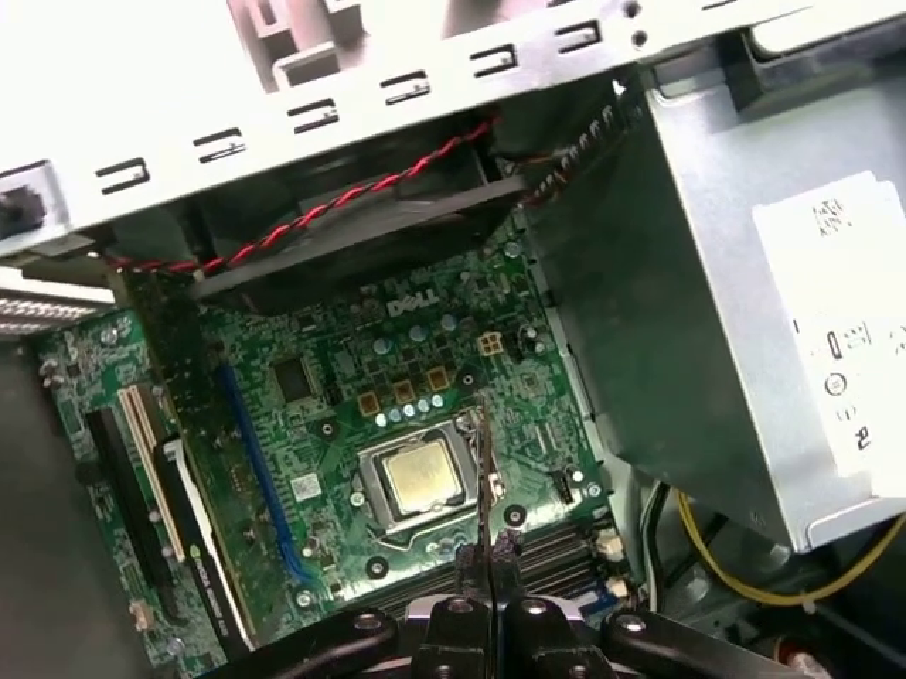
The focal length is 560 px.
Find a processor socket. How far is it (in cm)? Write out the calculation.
Pixel: (419, 477)
Edge pixels: (367, 496), (473, 458)
Span in the image = sqrt((473 - 367)^2 + (496 - 458)^2) = 113 px
True span ≈ 5.6 cm
Distance from the camera = focal length * true span / span in the image = 560 * 5.6 / 113 = 27.8 cm
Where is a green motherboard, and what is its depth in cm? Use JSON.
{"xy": [363, 392], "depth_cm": 28.3}
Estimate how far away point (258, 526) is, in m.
0.248
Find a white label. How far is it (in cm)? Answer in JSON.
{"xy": [835, 239], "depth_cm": 15.4}
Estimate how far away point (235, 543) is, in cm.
21.9
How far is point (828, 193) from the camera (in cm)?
15.4
